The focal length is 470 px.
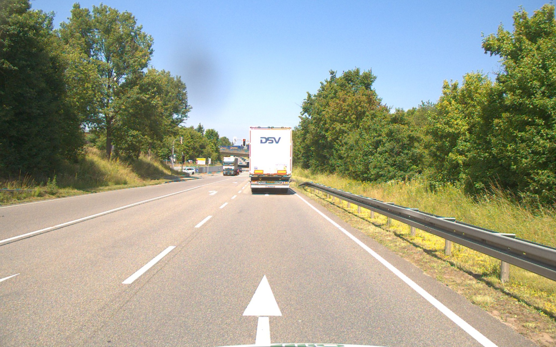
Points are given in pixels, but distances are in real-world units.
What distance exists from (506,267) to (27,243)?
855 centimetres

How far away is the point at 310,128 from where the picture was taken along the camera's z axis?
5820 centimetres

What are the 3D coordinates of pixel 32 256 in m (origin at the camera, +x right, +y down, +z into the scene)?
(-4.22, 1.39, 7.89)

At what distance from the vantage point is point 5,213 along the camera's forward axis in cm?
1477

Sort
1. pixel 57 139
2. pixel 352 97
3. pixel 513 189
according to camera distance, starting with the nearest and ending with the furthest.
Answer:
pixel 513 189 → pixel 57 139 → pixel 352 97

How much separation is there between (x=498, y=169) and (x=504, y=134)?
111 cm

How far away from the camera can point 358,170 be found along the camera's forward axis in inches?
1366

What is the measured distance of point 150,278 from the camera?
254 inches

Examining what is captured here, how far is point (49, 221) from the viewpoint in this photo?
12984 millimetres

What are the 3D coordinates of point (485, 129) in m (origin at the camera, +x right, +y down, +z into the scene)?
(6.42, -1.22, 14.77)

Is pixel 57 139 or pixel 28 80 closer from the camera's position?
pixel 28 80

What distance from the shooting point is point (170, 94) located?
2500 inches

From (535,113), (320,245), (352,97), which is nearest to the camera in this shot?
(320,245)

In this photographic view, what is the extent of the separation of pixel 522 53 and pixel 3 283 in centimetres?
1262

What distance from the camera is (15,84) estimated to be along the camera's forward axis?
23.2 meters

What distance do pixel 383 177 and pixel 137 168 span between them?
33.6 metres

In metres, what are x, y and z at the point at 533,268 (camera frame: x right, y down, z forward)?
(2.79, 1.04, 5.19)

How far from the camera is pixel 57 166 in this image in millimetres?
31271

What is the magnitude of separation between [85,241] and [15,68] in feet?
55.5

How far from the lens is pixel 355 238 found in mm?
10466

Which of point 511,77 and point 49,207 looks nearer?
point 511,77

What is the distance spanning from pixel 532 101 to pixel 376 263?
7.04 meters

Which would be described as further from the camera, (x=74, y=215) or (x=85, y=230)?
(x=74, y=215)
